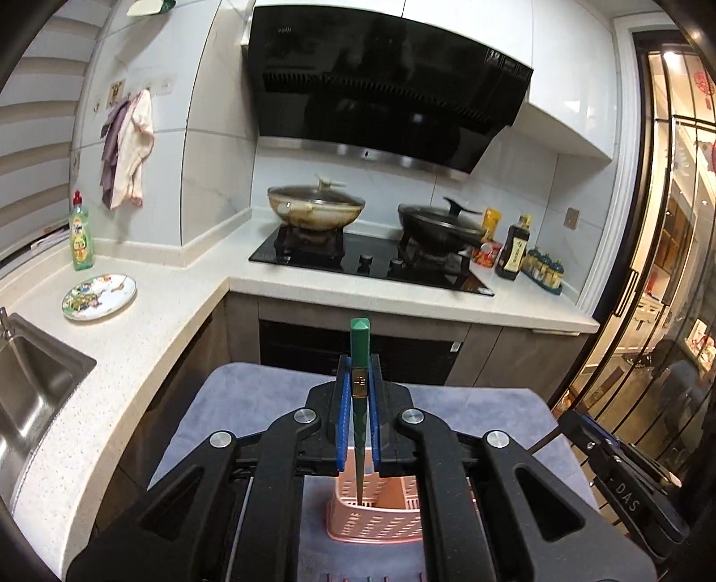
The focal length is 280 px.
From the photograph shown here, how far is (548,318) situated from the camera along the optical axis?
75.7 centimetres

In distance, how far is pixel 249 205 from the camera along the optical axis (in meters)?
1.112

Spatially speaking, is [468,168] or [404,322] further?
[468,168]

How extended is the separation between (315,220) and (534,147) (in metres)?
1.167

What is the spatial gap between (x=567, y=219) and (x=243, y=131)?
4.800ft

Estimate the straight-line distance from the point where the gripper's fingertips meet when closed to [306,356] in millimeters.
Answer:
679

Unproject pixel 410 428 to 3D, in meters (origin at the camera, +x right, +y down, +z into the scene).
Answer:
(0.015, 0.040, 0.071)

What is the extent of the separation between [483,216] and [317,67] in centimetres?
97.3

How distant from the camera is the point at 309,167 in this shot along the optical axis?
1.069 meters

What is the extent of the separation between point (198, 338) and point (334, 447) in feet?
1.742

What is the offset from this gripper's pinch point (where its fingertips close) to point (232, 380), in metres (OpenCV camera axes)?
(-0.224, 0.124, 0.303)

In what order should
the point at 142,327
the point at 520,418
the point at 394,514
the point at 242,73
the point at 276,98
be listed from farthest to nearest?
the point at 276,98 > the point at 242,73 > the point at 520,418 > the point at 142,327 > the point at 394,514

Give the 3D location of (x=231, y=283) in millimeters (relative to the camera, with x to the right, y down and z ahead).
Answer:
(-320, -19, 639)

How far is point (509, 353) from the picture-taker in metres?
0.818

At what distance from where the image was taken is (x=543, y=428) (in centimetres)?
40.6

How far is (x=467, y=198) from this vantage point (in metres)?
1.160

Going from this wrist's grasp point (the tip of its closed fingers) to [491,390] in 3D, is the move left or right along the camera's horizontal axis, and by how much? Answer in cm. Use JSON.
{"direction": "right", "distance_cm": 27.8}

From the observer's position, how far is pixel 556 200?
1.094 meters

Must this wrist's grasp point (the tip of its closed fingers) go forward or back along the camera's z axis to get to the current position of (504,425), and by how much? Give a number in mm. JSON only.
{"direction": "forward", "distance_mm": 286}

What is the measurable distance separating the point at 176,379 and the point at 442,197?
1186 millimetres

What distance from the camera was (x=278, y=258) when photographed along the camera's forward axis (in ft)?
2.507

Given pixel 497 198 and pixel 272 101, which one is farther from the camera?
pixel 497 198

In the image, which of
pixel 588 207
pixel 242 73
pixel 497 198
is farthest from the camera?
pixel 497 198

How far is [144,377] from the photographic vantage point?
0.980ft

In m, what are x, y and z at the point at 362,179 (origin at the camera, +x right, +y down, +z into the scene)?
(0.016, -0.473, 1.106)

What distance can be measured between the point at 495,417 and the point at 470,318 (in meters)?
0.338

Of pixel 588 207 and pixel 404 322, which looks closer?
pixel 404 322
